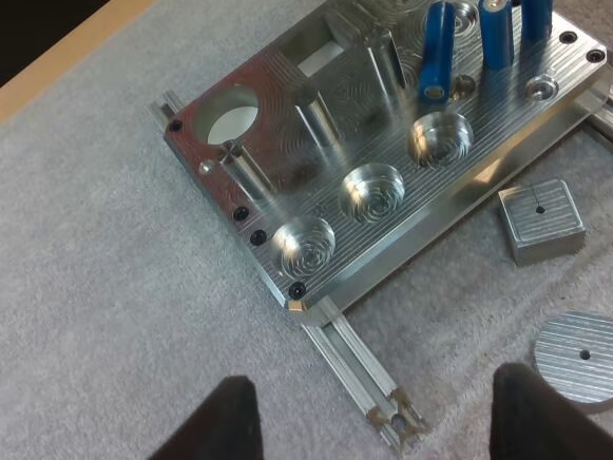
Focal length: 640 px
1. 4 cm wide hole, the long blue cylinder at column 439, row 38 pass or not
Answer yes or no.
Yes.
2. What would a ruler say the long blue cylinder at column 439, row 38 is, lengthwise? Tell me briefly.
Somewhere around 6.6 cm.
3. What is the distance between the ridged round disc at column 585, row 351 and the long blue cylinder at column 439, row 38, measured point to point? Tell me briefly.
Roughly 20.2 cm in a straight line.
4. Could you estimate how far the ridged round disc at column 585, row 351 is from the camera? Tell me briefly.
Its depth is about 33.8 cm.
